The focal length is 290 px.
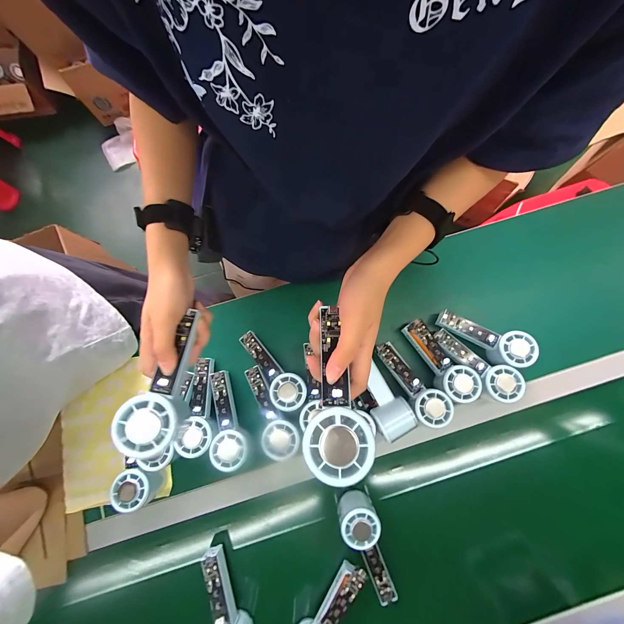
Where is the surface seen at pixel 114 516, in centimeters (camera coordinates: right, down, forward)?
(-31.7, 32.9, 46.1)

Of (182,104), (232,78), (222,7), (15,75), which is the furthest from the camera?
(15,75)

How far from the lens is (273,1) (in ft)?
0.54

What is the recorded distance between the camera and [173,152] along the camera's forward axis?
12.18 inches

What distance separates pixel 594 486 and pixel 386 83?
0.85 meters

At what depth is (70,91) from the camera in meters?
1.22

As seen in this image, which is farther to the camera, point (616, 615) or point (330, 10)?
point (616, 615)

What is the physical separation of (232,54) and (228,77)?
1.2 centimetres

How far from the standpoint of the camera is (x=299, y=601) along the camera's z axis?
48.2 cm

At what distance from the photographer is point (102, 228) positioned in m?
1.21

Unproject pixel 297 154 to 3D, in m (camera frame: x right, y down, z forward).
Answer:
(-0.012, -0.127, 0.231)

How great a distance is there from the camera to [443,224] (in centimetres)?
28.1

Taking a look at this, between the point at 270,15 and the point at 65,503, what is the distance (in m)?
0.67

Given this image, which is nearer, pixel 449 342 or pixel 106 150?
pixel 449 342

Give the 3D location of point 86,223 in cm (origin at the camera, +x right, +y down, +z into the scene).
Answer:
(-94.7, -37.1, 120.3)

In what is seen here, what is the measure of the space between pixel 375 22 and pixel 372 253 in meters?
0.16

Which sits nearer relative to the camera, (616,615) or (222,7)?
(222,7)

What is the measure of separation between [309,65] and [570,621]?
0.79 metres

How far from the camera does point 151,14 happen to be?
17.5 cm

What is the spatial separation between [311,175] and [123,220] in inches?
52.82

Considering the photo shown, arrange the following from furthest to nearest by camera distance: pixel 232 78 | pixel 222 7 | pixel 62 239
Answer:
1. pixel 62 239
2. pixel 232 78
3. pixel 222 7

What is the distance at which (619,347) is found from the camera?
1.758 ft

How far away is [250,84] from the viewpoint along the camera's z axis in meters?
0.19
